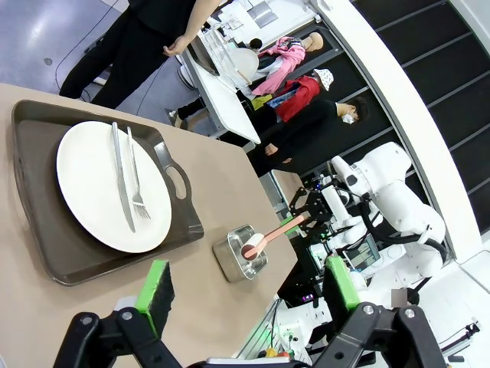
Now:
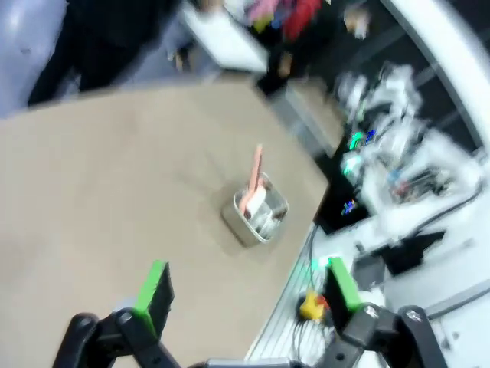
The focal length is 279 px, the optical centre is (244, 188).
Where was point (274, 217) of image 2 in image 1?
[253, 267]
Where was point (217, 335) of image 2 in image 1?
[196, 346]
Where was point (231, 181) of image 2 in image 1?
[223, 225]
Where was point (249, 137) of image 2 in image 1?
[240, 197]
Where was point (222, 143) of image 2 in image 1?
[219, 193]
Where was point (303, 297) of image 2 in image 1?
[263, 354]
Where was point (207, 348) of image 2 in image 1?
[186, 355]
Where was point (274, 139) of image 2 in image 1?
[259, 207]
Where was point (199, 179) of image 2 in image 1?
[199, 213]
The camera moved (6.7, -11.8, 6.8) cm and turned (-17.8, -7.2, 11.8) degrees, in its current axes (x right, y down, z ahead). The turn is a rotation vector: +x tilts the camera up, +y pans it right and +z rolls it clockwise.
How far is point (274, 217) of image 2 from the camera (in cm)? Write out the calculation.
Same point in image 1: (253, 267)
Lens distortion: small
Corrected for the turn = (253, 267) rotated by (17.8, 7.2, -11.8) degrees = (294, 172)
Disparity in y = 172 - 217 = -45 px
Pixels from centre = 172 - 188 = -16 px
Depth = (focal length × move down - pixels from centre × move ahead) / disparity = (279 × (-11.8) - (-16) × 6.8) / (-45) = (-3292.2 - (-108.8)) / (-45) = -3183.4 / (-45) = 70.7 cm
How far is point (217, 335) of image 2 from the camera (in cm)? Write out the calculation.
Same point in image 1: (196, 346)
Lens distortion: too large to triangulate
Estimated depth ≈ 44.4 cm
